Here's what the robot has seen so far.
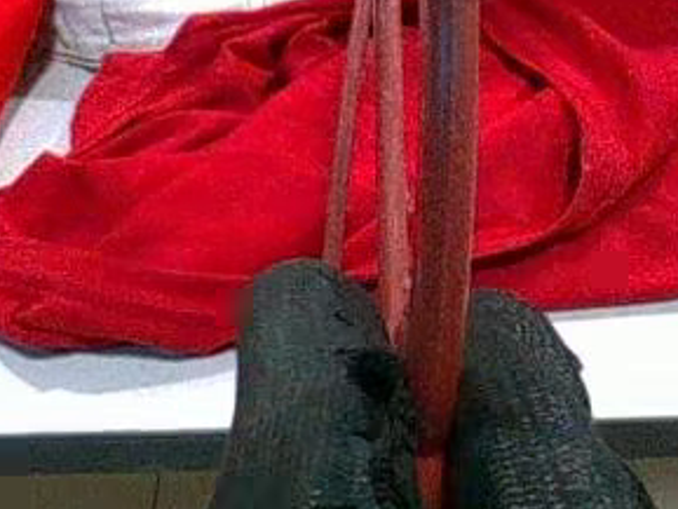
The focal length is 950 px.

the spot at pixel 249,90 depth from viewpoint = 0.304 m.
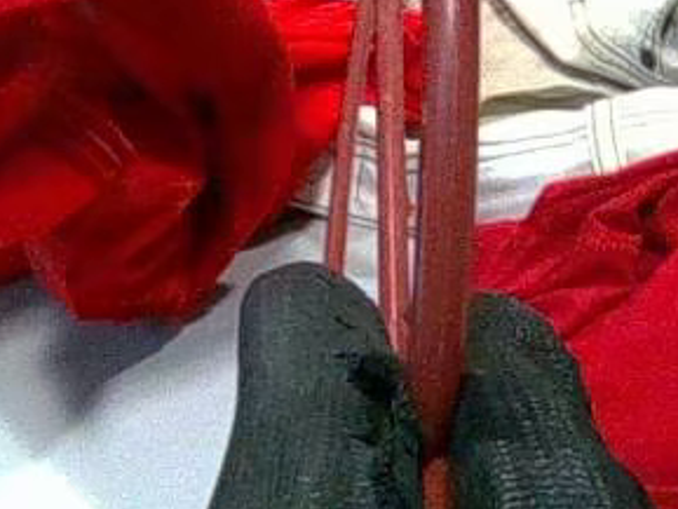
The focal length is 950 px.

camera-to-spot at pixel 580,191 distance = 0.299 m.
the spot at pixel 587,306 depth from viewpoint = 0.273 m.
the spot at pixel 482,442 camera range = 0.069 m.
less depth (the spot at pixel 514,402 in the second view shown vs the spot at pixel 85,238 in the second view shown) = The spot at pixel 514,402 in the second view shown.
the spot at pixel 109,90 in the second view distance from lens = 0.263 m.
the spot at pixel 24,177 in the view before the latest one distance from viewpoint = 0.270 m.
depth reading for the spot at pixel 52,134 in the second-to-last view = 0.331 m.
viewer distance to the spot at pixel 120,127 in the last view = 0.268 m.
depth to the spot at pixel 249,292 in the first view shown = 0.086 m.
